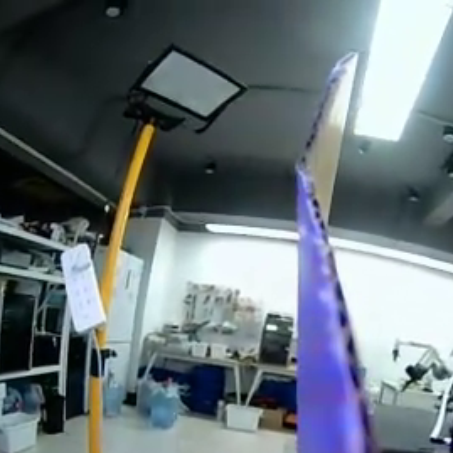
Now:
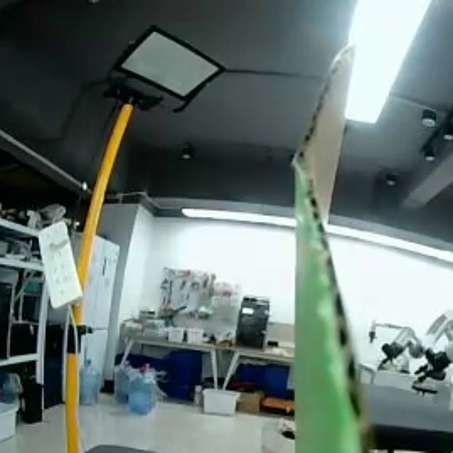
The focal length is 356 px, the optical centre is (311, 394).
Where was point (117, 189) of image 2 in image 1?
[140, 202]
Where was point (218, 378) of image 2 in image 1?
[240, 393]
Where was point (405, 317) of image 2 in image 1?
[427, 335]
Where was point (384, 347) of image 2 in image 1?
[408, 369]
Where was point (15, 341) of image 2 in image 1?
[38, 351]
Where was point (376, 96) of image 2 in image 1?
[398, 113]
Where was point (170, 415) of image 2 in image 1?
[192, 429]
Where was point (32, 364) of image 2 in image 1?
[55, 375]
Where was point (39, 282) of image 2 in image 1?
[62, 294]
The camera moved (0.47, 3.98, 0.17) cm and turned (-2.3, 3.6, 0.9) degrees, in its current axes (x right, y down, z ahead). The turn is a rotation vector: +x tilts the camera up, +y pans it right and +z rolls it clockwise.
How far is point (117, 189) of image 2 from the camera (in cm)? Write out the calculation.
In image 1: (140, 202)
Lens distortion: too large to triangulate
Estimated depth ≈ 372.7 cm
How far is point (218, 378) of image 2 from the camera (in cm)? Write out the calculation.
In image 1: (240, 393)
Lens distortion: small
Without the rotation = (240, 393) rotated by (2.3, -3.6, -0.9) degrees = (216, 380)
Parallax in x = 216 - 218 = -2 px, too small to triangulate
Estimated depth ≈ 438.7 cm
